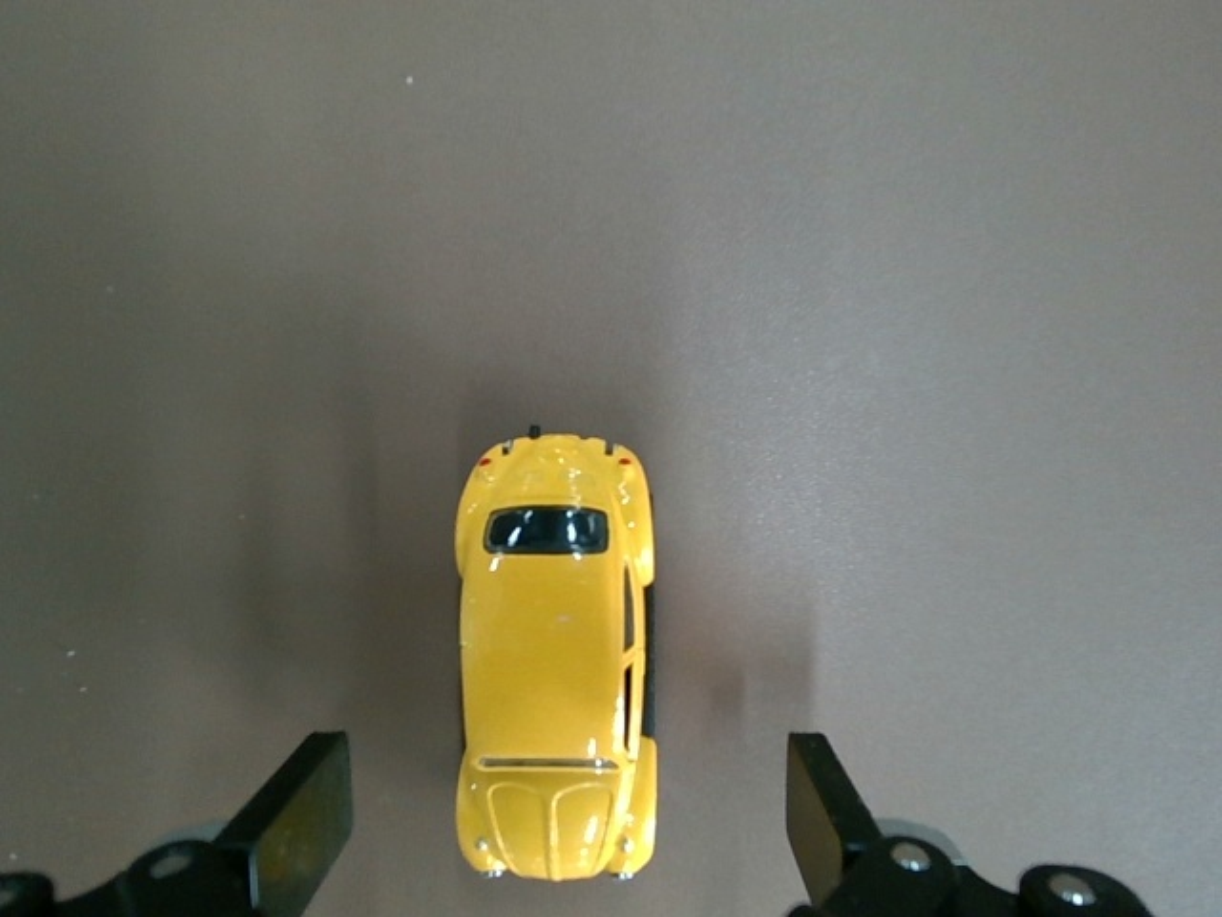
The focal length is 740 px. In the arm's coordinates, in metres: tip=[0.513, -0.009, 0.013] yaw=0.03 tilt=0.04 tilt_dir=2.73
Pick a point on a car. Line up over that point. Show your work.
Car: pixel (554, 660)
Spot straight below the gripper: (570, 746)
Error right in the picture ~ -0.002 m
Error up in the picture ~ 0.024 m
Picture right, in the arm's axes = (cos(yaw), sin(yaw)) = (cos(0.03), sin(0.03)) = (1.000, 0.030)
Picture up, in the arm's axes = (-sin(yaw), cos(yaw)) = (-0.030, 1.000)
Move = error right * picture right + error up * picture up = -0.002 * (1.000, 0.030) + 0.024 * (-0.030, 1.000) = (-0.003, 0.024) m
Goal = tip + move = (0.513, -0.009) + (-0.003, 0.024) = (0.510, 0.015) m
Distance to move = sqrt((-0.003)**2 + 0.024**2) = 0.024 m
Lined up already (within 0.02 m)? 0.024 >= 0.02, so no
